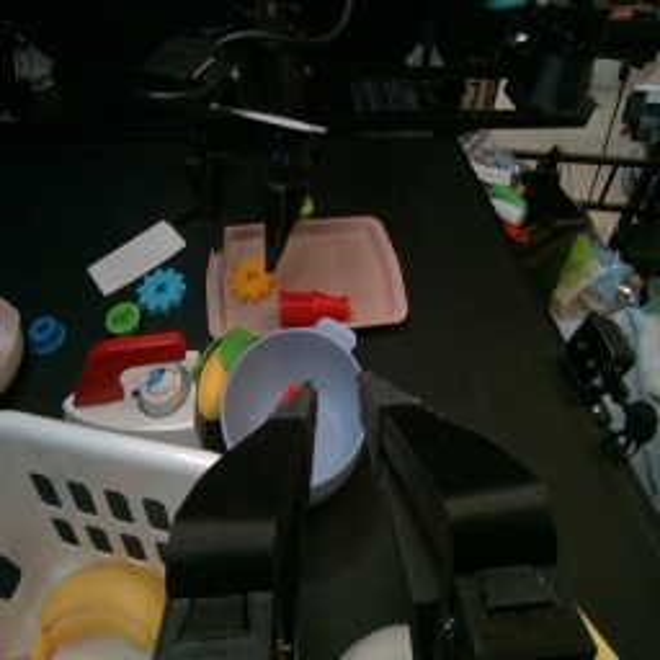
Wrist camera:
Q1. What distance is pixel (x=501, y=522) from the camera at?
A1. approximately 7.1 centimeters

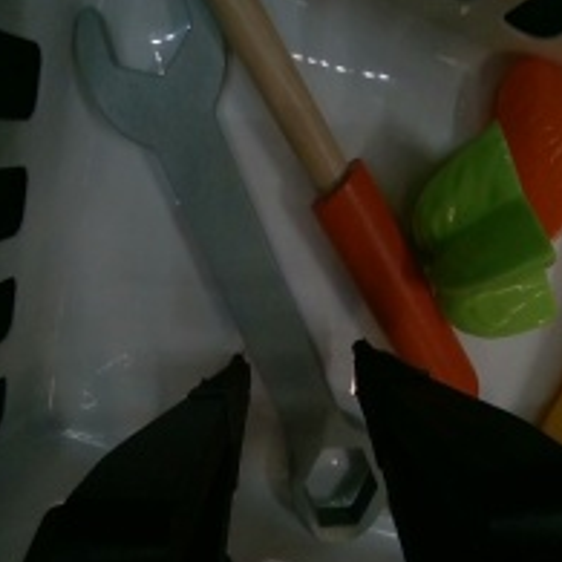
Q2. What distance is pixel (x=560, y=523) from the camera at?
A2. approximately 7.0 centimeters

